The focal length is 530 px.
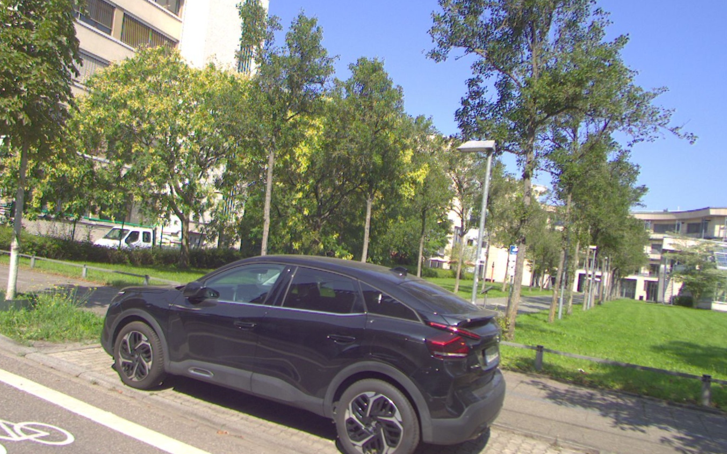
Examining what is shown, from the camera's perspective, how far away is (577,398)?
7.18 m

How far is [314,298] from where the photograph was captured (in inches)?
181

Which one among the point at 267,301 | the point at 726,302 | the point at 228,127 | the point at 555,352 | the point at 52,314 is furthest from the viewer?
the point at 726,302

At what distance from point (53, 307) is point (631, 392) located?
868cm

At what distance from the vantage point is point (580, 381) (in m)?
8.08

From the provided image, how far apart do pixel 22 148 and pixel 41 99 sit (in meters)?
1.17

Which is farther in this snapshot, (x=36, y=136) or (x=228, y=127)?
(x=228, y=127)

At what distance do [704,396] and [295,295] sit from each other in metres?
6.23

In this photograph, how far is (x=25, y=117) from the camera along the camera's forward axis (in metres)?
7.16

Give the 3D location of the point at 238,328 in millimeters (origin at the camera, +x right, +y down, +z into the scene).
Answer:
(-1127, 870, 4630)

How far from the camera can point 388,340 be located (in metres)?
4.11

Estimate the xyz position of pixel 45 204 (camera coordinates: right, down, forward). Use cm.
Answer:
(-1119, -78, 1772)

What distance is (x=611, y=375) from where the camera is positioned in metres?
8.47

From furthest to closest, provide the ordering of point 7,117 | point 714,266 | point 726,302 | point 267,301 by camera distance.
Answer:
1. point 726,302
2. point 714,266
3. point 7,117
4. point 267,301

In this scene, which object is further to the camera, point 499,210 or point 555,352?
point 499,210

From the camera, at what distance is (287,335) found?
441cm

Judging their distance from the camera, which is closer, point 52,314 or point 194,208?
point 52,314

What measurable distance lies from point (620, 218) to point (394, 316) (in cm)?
3112

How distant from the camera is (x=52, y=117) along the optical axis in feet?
30.7

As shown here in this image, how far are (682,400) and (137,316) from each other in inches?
286

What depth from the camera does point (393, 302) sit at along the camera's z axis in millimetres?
4408

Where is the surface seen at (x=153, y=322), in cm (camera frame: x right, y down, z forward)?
(-213, 93, 516)

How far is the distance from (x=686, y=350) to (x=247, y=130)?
40.5 ft
